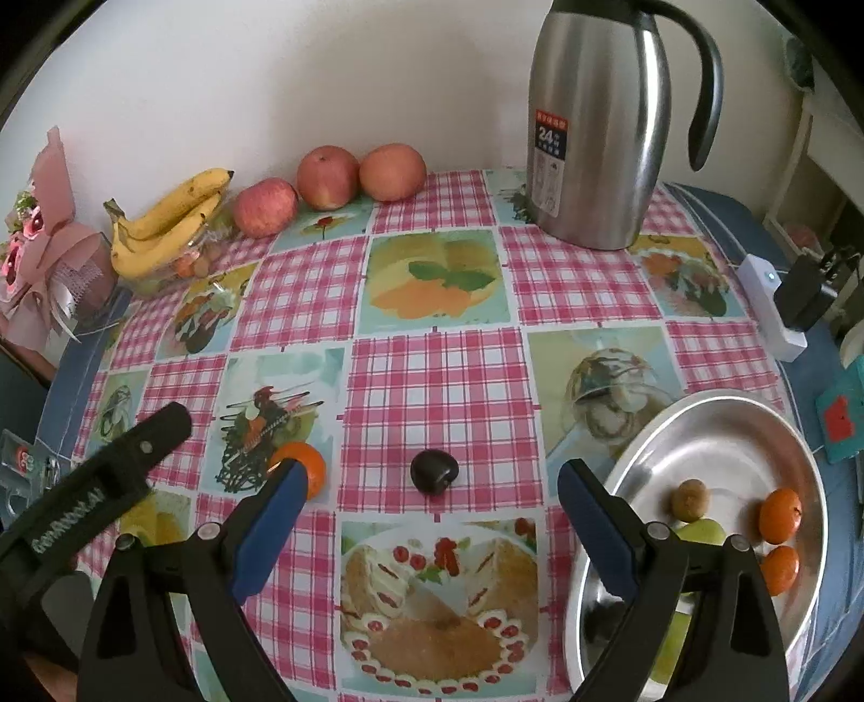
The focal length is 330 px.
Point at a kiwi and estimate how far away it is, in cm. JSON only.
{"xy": [689, 497], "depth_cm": 13.8}
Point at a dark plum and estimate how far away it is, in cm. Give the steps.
Location: (433, 471)
Edges: (416, 454), (448, 486)
Apparent size = √((448 - 416)² + (486 - 454)²) = 45 px
Real size ≈ 2.5 cm
Depth = focal length × real size / apparent size = 330 × 2.5 / 45 = 18.3 cm
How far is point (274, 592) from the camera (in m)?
0.16
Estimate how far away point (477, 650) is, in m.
0.13
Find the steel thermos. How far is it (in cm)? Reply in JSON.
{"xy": [594, 125], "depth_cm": 17.3}
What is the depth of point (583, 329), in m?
0.22
